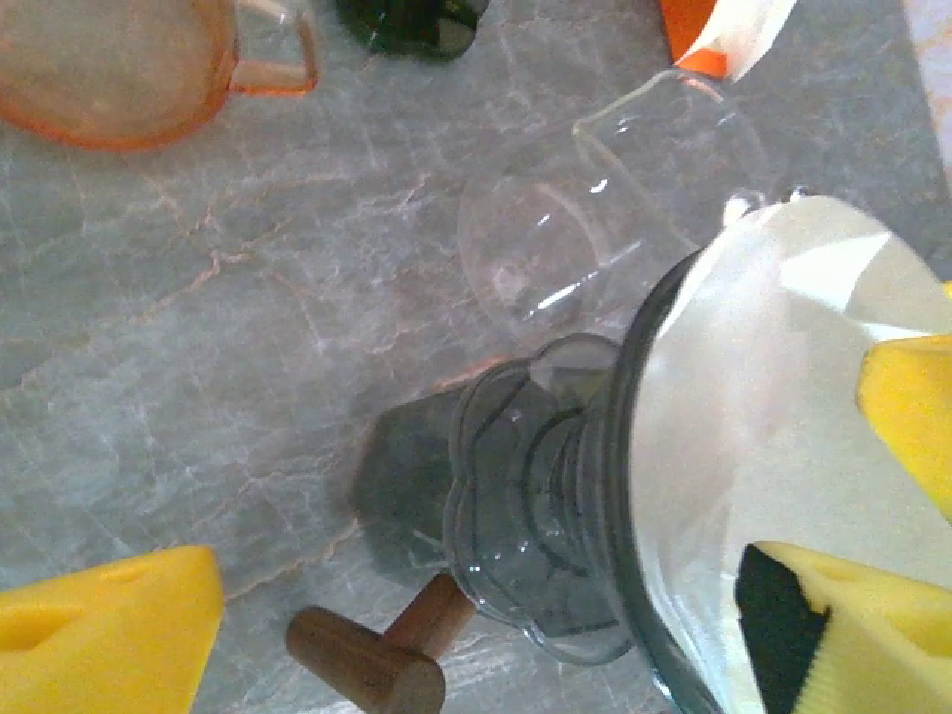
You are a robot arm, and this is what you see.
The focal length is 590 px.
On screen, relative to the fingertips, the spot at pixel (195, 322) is higher.
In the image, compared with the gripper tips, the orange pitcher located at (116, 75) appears higher.
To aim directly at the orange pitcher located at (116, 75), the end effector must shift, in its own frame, up.
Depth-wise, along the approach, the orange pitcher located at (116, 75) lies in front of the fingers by 0.18 m.
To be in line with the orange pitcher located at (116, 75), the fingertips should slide 0.14 m to the left.
